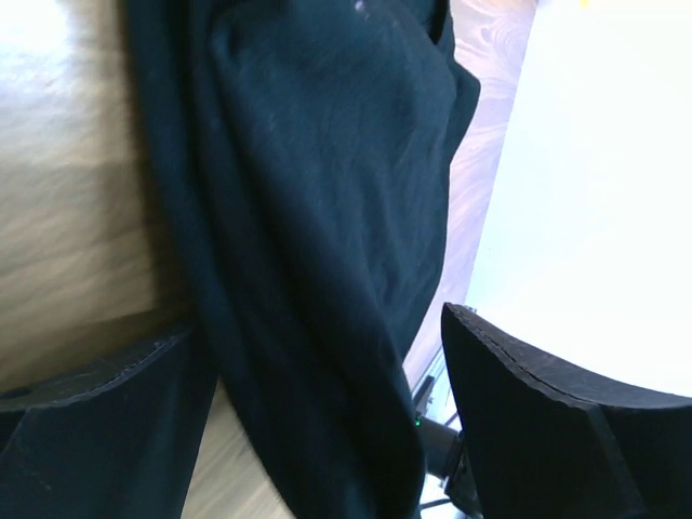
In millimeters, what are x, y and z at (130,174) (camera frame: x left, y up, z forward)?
(55, 23, 105)

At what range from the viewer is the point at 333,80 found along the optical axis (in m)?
0.138

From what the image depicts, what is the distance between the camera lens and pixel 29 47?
0.080m

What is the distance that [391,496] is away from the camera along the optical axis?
134 mm

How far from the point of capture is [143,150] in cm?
10.7

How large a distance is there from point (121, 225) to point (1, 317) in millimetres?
32

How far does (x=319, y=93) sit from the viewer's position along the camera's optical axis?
135 millimetres

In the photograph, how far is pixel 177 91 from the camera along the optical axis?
0.335ft

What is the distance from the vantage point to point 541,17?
1.930ft

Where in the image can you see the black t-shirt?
(323, 217)

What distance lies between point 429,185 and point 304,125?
14.3 centimetres

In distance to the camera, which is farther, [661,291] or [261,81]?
[661,291]

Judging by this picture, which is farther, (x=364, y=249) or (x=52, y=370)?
(x=364, y=249)

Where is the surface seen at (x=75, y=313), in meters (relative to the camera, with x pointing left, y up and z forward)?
(0.067, -0.012, 0.103)

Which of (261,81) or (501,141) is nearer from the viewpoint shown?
(261,81)

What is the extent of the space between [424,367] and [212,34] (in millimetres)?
516

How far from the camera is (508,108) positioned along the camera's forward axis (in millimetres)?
568

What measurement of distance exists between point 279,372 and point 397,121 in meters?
0.118
